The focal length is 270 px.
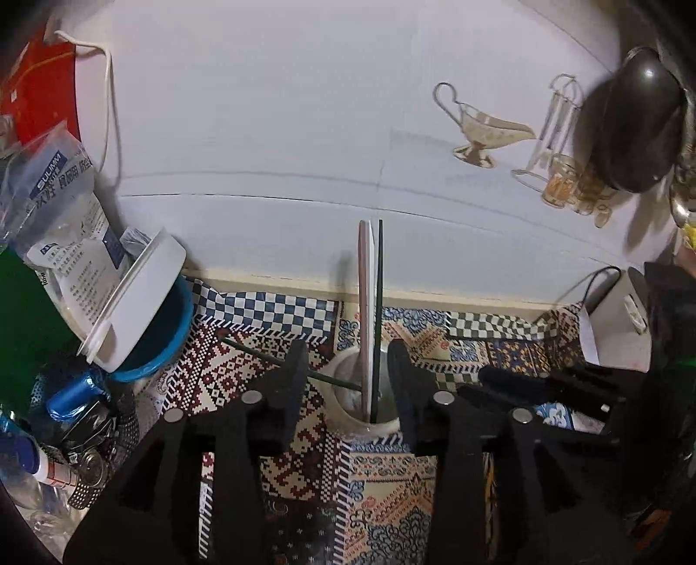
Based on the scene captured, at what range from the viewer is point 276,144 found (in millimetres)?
246

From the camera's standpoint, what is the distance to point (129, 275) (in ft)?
0.599

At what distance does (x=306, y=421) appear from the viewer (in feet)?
0.928

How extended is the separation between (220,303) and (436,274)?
31.9 cm

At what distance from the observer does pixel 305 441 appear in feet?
0.870

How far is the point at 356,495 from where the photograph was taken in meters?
0.225

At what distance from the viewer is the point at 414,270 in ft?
1.226

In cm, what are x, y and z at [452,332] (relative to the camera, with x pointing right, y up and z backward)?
(16.7, -8.5, -40.4)

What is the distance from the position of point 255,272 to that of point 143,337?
7.47 inches

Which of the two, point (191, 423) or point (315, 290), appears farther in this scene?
point (315, 290)

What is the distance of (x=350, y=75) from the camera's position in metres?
0.196

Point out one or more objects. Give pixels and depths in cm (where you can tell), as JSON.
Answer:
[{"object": "white lid", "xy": [143, 304], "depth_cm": 19.2}, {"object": "printed plastic bag", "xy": [65, 217]}]

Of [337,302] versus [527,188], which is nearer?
[527,188]

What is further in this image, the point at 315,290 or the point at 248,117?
the point at 315,290

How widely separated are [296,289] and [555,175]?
1.300ft

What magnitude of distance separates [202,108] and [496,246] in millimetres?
410

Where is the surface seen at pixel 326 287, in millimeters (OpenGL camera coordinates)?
(-33, -11, -386)

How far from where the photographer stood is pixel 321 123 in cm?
23.2
